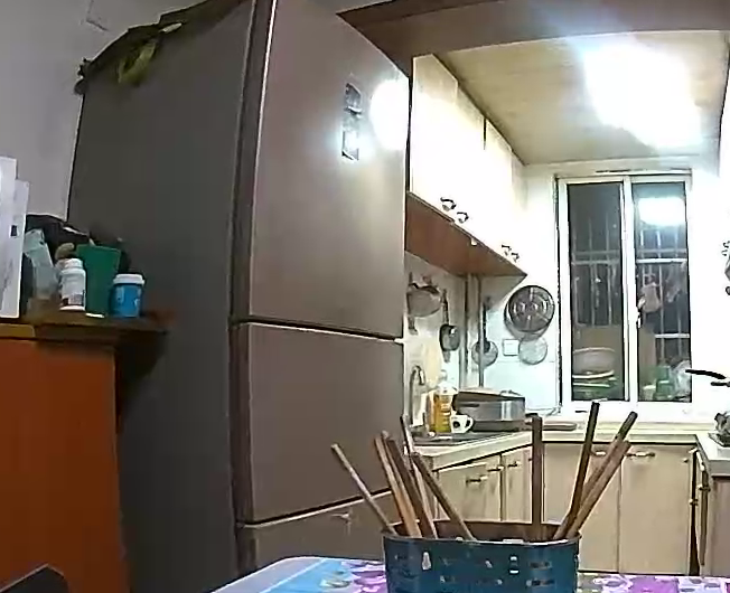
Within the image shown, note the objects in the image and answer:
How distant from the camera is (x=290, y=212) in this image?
128.9 centimetres

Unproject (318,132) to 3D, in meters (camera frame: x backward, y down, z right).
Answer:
(-1.383, -0.337, -0.102)

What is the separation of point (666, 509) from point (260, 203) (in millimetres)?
2599

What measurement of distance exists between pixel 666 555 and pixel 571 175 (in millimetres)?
2210

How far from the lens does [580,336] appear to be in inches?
149.18

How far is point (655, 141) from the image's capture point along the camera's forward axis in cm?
338.9

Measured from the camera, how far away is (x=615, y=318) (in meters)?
3.73

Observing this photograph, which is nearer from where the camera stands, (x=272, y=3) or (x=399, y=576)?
(x=399, y=576)

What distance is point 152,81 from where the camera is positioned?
144.6 cm

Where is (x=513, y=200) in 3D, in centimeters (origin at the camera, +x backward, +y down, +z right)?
(-359.4, -52.3, 76.6)

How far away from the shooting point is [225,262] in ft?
4.02

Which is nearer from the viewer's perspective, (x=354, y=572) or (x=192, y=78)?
(x=354, y=572)

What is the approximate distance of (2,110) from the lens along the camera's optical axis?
138.0cm

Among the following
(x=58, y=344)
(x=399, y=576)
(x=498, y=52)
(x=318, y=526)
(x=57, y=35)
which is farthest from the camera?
(x=498, y=52)

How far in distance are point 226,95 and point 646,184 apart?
3086mm

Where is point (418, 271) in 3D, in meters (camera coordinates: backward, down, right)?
(-3.358, -0.123, 0.255)

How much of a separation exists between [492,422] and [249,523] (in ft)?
7.53

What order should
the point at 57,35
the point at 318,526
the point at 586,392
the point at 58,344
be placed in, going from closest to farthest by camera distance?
1. the point at 58,344
2. the point at 318,526
3. the point at 57,35
4. the point at 586,392

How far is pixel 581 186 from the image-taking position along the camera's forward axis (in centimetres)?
389.2

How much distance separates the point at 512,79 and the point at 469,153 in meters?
0.38

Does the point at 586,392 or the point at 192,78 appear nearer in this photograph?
the point at 192,78

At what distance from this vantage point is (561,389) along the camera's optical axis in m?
3.73

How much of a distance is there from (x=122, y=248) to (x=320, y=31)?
0.59 m
